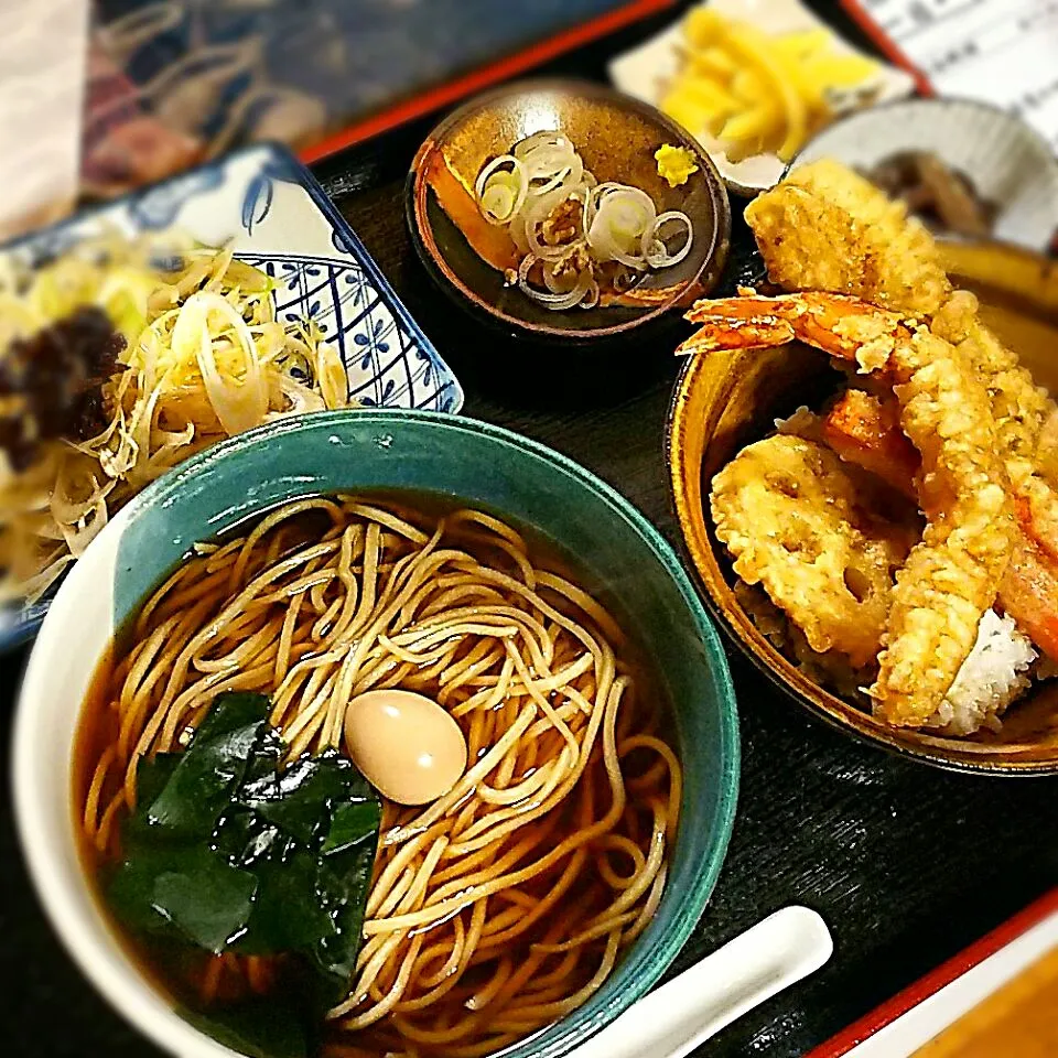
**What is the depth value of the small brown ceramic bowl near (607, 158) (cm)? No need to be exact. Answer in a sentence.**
Relative to the camera, the small brown ceramic bowl near (607, 158) sits at a depth of 55 cm.

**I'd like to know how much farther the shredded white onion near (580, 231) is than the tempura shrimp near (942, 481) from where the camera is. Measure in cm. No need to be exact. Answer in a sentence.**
Taking the tempura shrimp near (942, 481) as the reference, the shredded white onion near (580, 231) is farther away by 8 cm.

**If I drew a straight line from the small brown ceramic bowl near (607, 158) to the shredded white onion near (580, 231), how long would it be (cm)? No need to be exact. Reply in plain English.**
Straight-line distance, the small brown ceramic bowl near (607, 158) to the shredded white onion near (580, 231): 3 cm.

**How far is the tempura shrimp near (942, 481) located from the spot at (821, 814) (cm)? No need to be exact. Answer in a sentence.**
Taking depth into account, the tempura shrimp near (942, 481) and the spot at (821, 814) are 9 cm apart.

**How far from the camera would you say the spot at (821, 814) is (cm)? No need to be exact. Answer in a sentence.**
In this image, the depth of the spot at (821, 814) is roughly 47 cm.

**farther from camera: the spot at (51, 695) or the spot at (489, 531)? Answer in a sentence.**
Between the spot at (51, 695) and the spot at (489, 531), the object deeper in the scene is the spot at (489, 531).

